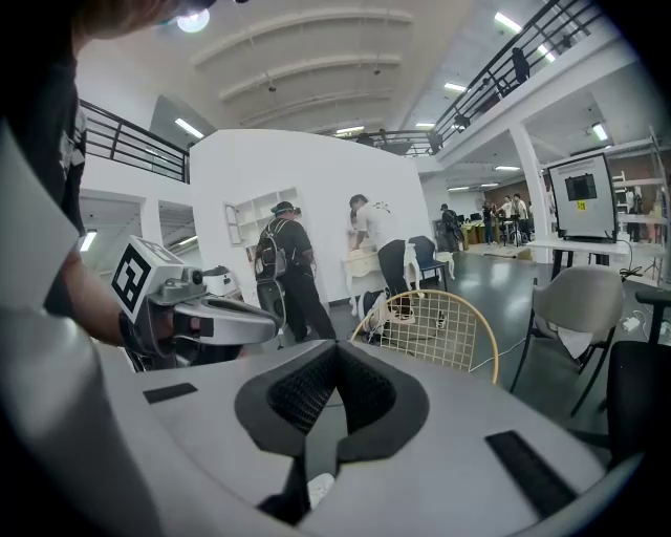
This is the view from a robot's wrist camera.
distance from the surface at <343, 271> to the surface at <347, 121> is roughly 656 centimeters
The camera is separated from the surface at <345, 121> by 515 centimeters.
Along the camera's viewing axis, the surface at <343, 271> is 238 centimeters out.
Along the camera's viewing axis, the surface at <297, 147> is 209 centimeters out.
